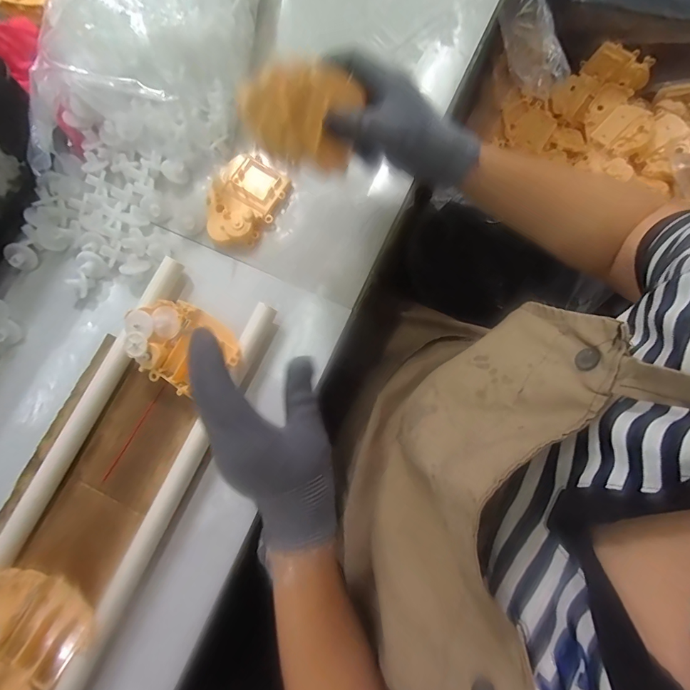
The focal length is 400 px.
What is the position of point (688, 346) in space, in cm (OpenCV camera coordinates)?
(17.4, 0.1, 20.2)

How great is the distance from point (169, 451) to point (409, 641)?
25.3 cm

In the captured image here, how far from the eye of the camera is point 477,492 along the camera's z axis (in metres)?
0.201

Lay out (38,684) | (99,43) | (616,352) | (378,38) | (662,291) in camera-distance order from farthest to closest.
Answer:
(378,38) → (99,43) → (38,684) → (662,291) → (616,352)

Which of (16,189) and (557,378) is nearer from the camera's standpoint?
(557,378)

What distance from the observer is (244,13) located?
16.52 inches

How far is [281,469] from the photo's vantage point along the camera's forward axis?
25.6 cm

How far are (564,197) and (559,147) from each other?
1.459 feet

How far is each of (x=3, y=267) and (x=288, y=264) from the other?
28.6cm

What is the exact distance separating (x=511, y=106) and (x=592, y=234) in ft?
1.315

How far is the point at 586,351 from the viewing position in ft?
0.752

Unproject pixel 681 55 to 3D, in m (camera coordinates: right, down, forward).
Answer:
(0.497, -0.427, 0.590)

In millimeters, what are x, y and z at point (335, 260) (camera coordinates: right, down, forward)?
(-10, -88, 418)

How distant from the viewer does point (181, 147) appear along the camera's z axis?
42.0cm

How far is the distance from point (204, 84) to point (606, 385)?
1.421 ft

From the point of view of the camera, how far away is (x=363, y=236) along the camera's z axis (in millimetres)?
422

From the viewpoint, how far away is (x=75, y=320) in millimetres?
402

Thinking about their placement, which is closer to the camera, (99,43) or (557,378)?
(557,378)

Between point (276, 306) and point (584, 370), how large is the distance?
0.271 metres

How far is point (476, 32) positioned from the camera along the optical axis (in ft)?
1.493

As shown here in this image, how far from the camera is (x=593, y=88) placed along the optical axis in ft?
2.205

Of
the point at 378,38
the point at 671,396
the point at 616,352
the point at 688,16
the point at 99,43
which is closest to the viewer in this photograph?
the point at 671,396
